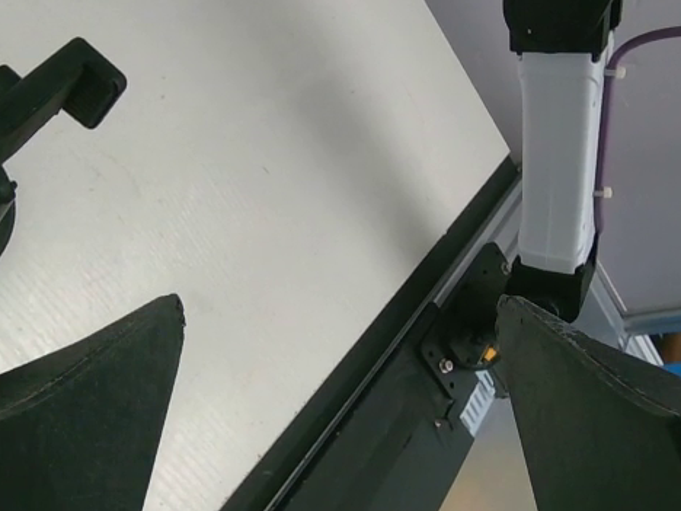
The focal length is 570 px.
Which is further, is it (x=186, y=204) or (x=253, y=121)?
(x=253, y=121)

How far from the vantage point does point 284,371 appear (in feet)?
1.481

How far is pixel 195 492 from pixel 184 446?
3.2 cm

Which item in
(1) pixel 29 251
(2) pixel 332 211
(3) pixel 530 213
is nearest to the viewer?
(1) pixel 29 251

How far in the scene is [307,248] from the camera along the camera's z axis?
495mm

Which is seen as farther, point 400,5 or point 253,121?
point 400,5

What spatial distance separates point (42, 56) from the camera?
15.05 inches

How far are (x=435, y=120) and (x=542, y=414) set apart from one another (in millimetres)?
586

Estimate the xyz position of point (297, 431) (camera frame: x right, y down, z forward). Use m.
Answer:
(-0.033, 0.137, 0.449)

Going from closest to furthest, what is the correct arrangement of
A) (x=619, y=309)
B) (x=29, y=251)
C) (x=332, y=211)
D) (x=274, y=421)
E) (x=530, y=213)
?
(x=29, y=251), (x=274, y=421), (x=530, y=213), (x=332, y=211), (x=619, y=309)

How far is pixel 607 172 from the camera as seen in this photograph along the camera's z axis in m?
0.762

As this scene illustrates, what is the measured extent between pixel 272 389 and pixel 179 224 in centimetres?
14.3

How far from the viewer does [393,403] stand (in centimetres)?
51.4

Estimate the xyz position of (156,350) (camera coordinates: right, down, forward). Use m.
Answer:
(-0.041, 0.021, 0.129)

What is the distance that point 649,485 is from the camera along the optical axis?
0.248 feet

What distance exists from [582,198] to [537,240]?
0.184 ft

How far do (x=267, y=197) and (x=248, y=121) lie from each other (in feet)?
0.222

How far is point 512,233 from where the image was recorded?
0.719 meters

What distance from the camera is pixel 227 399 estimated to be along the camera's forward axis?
41.4cm

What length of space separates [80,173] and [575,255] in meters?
0.385

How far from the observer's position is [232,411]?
415mm

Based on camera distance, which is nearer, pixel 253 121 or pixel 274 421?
pixel 274 421

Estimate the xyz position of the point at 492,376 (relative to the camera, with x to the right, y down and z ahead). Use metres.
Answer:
(0.165, 0.131, 0.622)
